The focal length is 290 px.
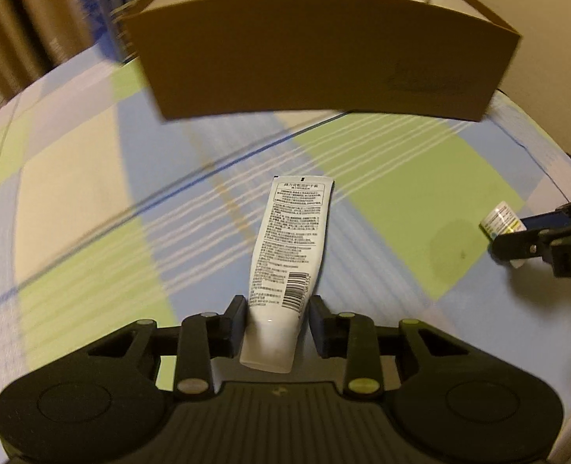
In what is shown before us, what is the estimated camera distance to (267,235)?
17.7 centimetres

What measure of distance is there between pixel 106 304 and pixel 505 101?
0.485m

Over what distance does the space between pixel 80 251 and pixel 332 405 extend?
8.89 inches

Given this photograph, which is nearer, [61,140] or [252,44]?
[252,44]

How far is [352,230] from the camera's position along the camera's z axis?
0.197 metres

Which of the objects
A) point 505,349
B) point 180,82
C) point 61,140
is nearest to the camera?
point 505,349

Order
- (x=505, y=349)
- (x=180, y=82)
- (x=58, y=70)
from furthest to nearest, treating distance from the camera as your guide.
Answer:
(x=58, y=70)
(x=180, y=82)
(x=505, y=349)

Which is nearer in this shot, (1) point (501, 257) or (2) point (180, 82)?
(1) point (501, 257)

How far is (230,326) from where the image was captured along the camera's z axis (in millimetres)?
108

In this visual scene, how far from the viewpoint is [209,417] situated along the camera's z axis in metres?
0.049

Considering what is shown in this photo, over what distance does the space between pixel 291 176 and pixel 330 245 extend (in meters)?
0.060

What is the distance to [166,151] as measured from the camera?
9.32 inches

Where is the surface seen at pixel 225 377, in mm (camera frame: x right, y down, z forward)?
(-33, 82, 148)

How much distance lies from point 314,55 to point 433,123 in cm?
13.8

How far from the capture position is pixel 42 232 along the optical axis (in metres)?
0.203

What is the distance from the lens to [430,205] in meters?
0.205

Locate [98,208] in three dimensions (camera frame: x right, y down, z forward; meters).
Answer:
(-0.159, -0.020, 0.212)

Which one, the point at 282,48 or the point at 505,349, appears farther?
the point at 282,48

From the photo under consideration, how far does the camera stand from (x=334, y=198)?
21.1 centimetres

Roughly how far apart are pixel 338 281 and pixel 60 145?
1.086ft

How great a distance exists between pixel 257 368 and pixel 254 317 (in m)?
0.028

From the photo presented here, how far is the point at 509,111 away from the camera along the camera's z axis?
265 mm

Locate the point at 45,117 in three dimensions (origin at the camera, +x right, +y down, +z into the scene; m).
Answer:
(-0.340, -0.163, 0.285)
